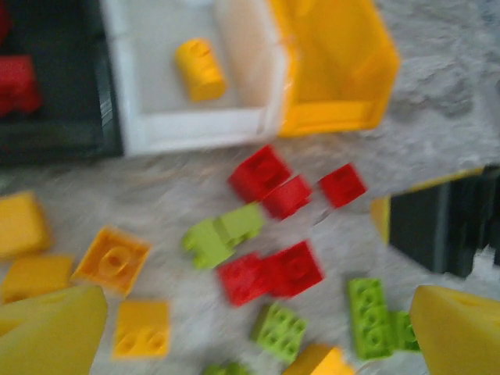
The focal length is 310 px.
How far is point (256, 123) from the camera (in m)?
0.249
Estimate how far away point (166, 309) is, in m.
0.201
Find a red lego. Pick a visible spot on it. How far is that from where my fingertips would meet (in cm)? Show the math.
Where the fingertips would meet: pixel (258, 303), depth: about 9.3 cm
Red lego: pixel (342, 185), depth: about 28.2 cm
Forward = object depth - fingertip depth = 28.2 - 9.3 = 18.9 cm
Right of the fingertips: about 8.0 cm
Down from the fingertips: about -3.7 cm
Distance = sqrt(forward^2 + right^2 + down^2) = sqrt(18.9^2 + 8.0^2 + (-3.7)^2) = 20.9 cm
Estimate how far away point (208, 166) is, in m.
0.266
